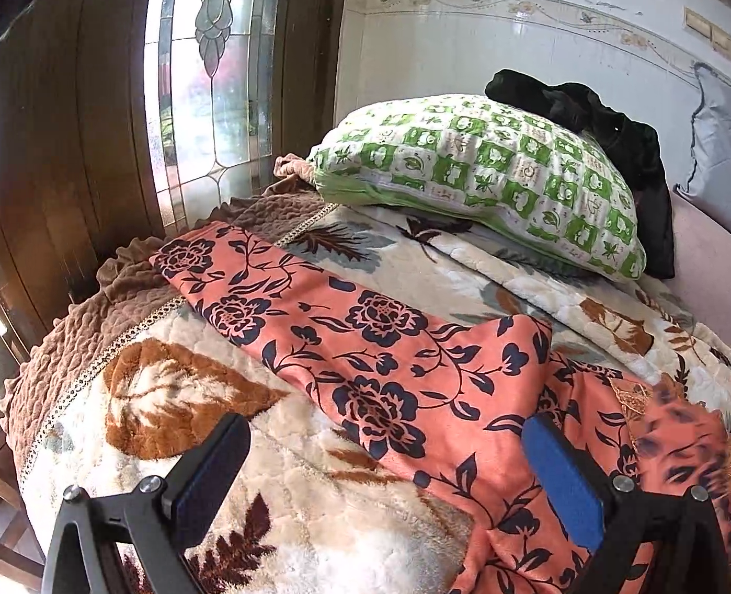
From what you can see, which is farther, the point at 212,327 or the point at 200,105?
the point at 200,105

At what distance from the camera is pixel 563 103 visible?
0.369 metres

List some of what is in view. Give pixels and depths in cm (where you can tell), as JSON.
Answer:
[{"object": "wooden-framed stained-glass window", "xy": [213, 84]}, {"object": "black cloth", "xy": [616, 131], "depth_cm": 37.9}]

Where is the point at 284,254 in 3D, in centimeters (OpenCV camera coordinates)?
(-9.3, -4.9, 35.8)

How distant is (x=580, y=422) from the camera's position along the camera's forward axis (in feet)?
0.687

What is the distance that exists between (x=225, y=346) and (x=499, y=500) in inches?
9.50

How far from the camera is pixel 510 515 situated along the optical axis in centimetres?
14.2

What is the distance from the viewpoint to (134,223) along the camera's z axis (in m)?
0.596

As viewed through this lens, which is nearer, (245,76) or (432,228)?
(432,228)

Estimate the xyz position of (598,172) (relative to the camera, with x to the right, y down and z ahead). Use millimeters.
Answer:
(319, -183, 336)

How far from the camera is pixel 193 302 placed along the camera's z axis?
0.925 ft

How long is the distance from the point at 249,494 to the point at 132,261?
1.001ft

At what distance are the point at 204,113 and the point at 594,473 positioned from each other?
893mm

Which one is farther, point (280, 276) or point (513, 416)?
point (280, 276)

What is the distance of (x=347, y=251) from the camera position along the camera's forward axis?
403 mm

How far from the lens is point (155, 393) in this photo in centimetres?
20.4

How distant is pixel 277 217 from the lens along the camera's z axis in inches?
17.94

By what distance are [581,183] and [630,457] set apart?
0.335 metres
